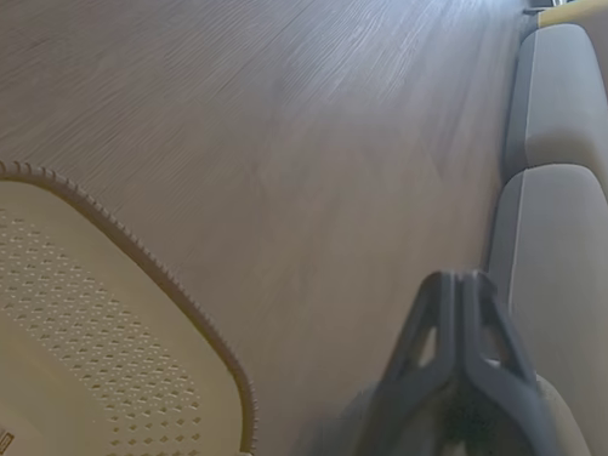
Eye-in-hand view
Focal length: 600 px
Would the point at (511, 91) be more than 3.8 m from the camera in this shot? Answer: No.
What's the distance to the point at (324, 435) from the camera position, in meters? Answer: Approximately 0.854 m.
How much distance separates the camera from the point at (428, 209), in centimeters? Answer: Approximately 133.1 cm.
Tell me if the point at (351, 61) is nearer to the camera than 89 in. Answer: Yes.
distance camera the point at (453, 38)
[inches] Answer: Approximately 69.3 in.
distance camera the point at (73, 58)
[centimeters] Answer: Approximately 64.4 cm.
